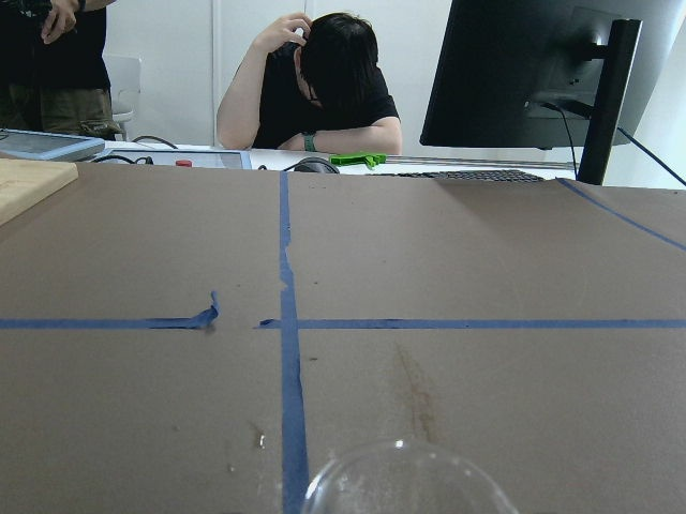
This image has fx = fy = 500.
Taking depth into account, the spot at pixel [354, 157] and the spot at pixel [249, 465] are 1073mm apart.
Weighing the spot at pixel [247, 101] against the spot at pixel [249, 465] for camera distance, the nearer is the spot at pixel [249, 465].
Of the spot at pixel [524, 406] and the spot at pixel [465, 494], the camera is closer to the spot at pixel [465, 494].
